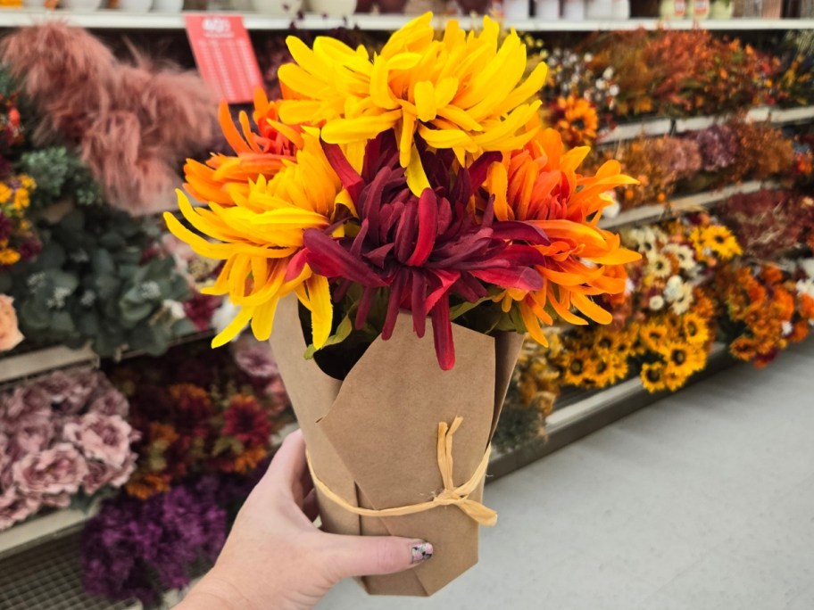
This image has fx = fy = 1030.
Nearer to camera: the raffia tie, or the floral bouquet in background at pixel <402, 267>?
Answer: floral bouquet in background
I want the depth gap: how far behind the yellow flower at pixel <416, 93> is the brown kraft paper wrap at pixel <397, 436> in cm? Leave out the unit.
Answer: 9.0
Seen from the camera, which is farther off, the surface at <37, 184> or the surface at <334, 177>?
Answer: surface at <37, 184>
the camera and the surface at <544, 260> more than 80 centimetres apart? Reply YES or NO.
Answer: NO
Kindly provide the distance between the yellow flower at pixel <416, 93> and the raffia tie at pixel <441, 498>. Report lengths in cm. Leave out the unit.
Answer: 23.8
